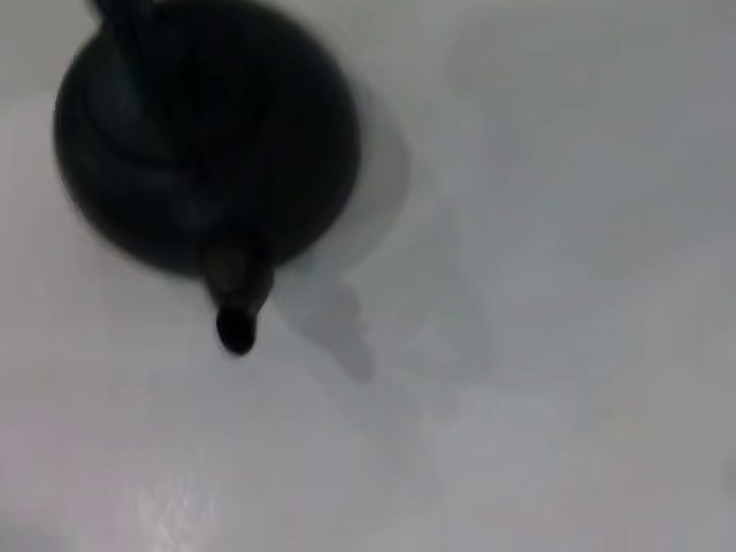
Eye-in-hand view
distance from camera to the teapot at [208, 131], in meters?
0.255
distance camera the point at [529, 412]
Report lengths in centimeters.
29.2
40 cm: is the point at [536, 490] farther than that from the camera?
No.
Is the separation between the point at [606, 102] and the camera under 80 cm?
Yes.
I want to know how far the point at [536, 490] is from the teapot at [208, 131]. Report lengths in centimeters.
18.9
